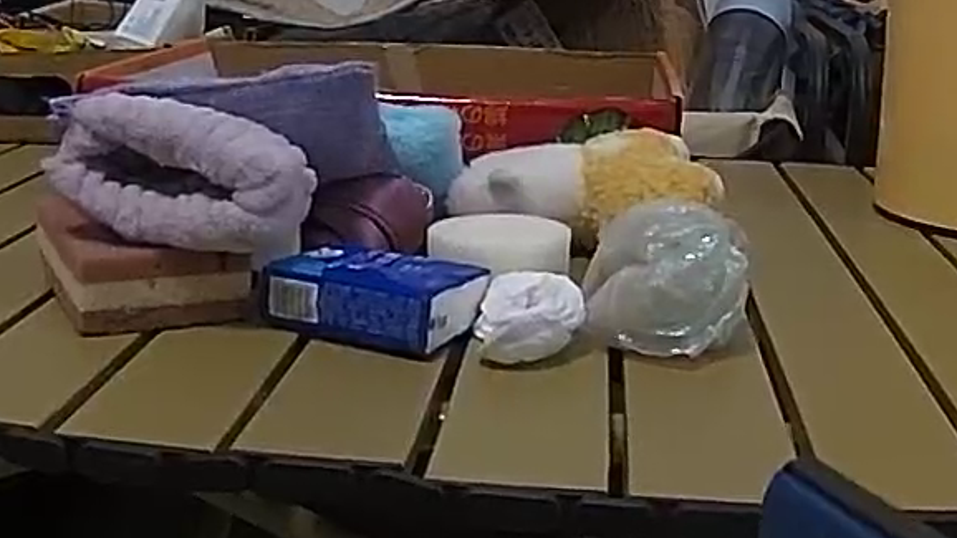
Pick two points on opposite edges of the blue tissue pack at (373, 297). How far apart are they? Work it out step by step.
Physical size ≈ 8.3 cm
Edges: (262, 275), (476, 318)
Size in the image = sqrt((476 - 262)^2 + (318 - 275)^2) = 218 px
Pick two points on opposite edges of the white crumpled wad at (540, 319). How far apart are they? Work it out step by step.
Physical size ≈ 3.9 cm
Edges: (477, 319), (585, 319)
Size in the image = 585 - 477 = 108 px
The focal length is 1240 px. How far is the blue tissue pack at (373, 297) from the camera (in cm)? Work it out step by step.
Distance from the camera = focal length * physical size / size in the image = 1240 * 8.3 / 218 = 47.2 cm
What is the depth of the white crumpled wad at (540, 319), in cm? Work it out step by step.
Distance from the camera = focal length * physical size / size in the image = 1240 * 3.9 / 108 = 44.8 cm
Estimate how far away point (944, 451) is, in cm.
35.6
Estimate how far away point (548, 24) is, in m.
1.034
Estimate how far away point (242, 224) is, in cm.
46.0
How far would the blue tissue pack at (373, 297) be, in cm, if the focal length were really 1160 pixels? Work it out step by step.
Distance from the camera = focal length * physical size / size in the image = 1160 * 8.3 / 218 = 44.2 cm
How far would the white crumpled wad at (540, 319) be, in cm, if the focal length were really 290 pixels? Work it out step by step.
Distance from the camera = focal length * physical size / size in the image = 290 * 3.9 / 108 = 10.5 cm
